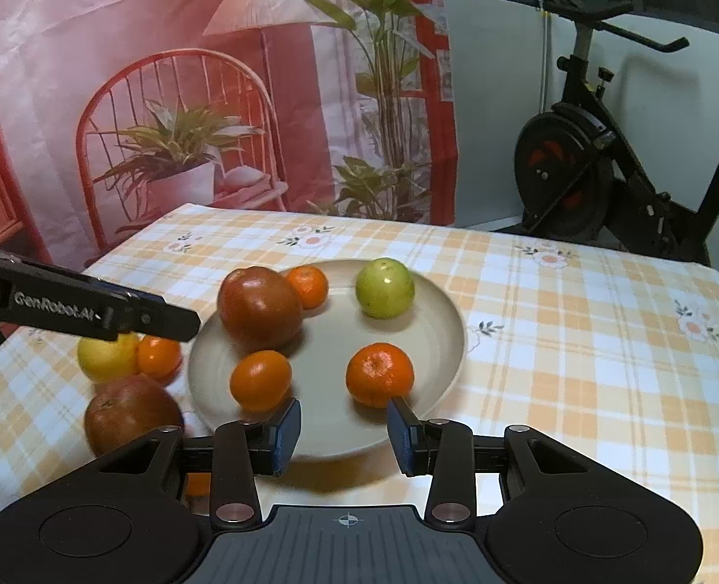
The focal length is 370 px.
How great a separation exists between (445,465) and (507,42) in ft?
5.205

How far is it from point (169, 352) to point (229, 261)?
17.8 cm

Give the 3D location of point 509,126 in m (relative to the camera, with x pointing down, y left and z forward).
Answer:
(-0.691, -0.622, 1.316)

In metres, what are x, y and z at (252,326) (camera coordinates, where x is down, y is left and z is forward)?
(0.023, 0.073, 0.241)

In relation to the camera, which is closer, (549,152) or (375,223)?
(375,223)

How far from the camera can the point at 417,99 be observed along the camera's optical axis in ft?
2.733

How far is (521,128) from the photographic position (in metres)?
1.331

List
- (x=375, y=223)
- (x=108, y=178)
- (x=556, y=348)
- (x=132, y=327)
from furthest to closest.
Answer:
(x=108, y=178) → (x=375, y=223) → (x=556, y=348) → (x=132, y=327)

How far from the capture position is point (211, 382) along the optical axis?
0.239 m

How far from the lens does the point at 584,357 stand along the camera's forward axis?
233mm

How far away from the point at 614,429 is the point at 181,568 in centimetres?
24.0

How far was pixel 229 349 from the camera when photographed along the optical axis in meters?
0.270

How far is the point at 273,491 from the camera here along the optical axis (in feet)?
0.589

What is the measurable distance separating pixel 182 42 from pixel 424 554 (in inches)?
30.46

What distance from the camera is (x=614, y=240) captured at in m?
1.103

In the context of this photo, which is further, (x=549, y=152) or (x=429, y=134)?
(x=549, y=152)

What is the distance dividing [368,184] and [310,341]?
2.236 ft

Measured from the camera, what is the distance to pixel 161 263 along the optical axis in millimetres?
438

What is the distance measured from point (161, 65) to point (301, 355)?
2.058ft

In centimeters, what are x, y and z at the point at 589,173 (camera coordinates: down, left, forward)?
(-39.6, -74.6, 97.4)

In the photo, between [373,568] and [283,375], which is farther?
[283,375]

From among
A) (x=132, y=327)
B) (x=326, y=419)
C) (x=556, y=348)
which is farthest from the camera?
(x=556, y=348)

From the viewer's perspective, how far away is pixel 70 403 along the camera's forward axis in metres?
0.241
